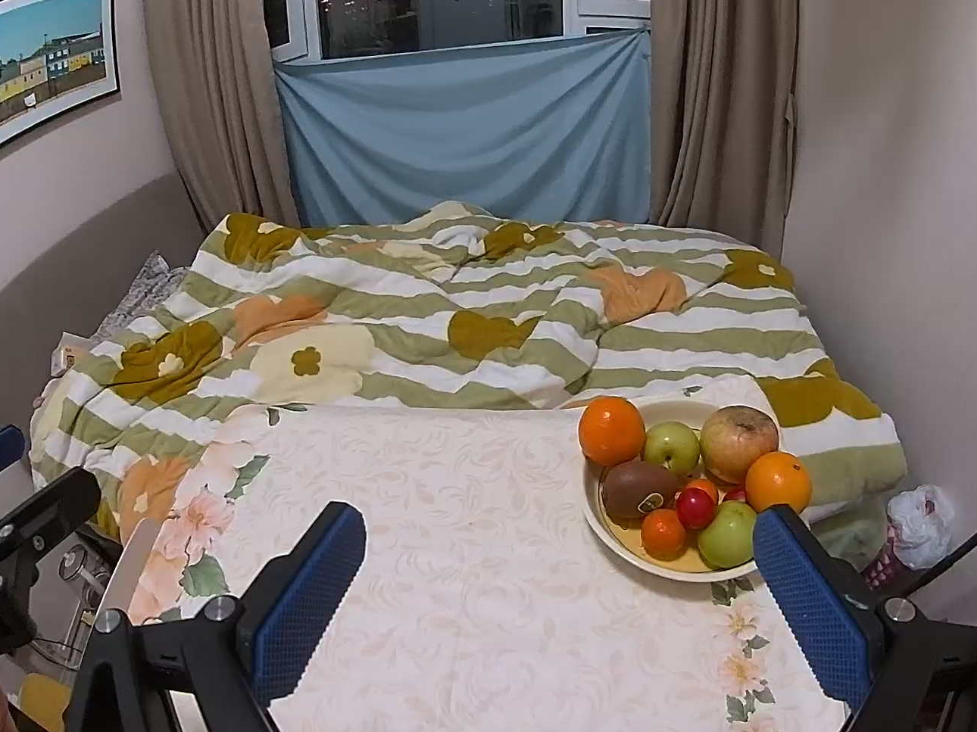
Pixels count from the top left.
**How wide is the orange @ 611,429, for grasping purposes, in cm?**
5.6 centimeters

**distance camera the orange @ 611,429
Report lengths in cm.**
37.6 centimeters

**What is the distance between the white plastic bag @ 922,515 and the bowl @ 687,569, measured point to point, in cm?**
62.3 centimeters

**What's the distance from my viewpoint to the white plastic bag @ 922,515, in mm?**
613 millimeters

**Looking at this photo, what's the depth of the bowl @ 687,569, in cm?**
34.0 centimeters

